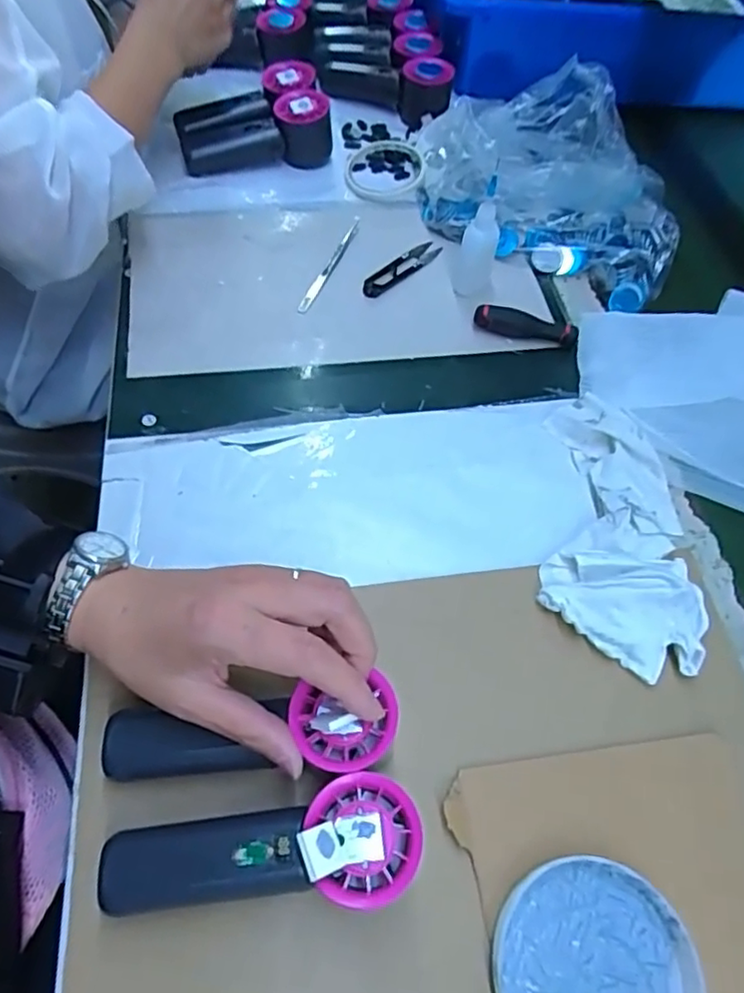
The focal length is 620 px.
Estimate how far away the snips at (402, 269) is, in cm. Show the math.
Edges: (364, 295), (441, 246)
Physical span parallel to the image plane ≈ 8.7 cm
Span in pixels = √((441 − 364)² + (295 − 246)²) = 91 px
Depth = focal length × physical span / span in pixels = 620 × 8.7 / 91 = 59.3 cm
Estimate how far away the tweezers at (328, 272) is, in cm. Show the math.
Edges: (358, 219), (299, 313)
Physical span parallel to the image plane ≈ 10.5 cm
Span in pixels = √((358 − 299)² + (313 − 219)²) = 111 px
Depth = focal length × physical span / span in pixels = 620 × 10.5 / 111 = 58.6 cm
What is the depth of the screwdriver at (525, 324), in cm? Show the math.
Edges: (474, 313), (577, 340)
Physical span parallel to the image plane ≈ 9.4 cm
Span in pixels = √((577 − 474)² + (340 − 313)²) = 106 px
Depth = focal length × physical span / span in pixels = 620 × 9.4 / 106 = 55.0 cm
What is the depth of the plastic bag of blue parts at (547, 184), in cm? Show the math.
Edges: (418, 189), (664, 187)
Physical span parallel to the image plane ≈ 24.4 cm
Span in pixels = √((664 − 418)² + (189 − 187)²) = 246 px
Depth = focal length × physical span / span in pixels = 620 × 24.4 / 246 = 61.5 cm
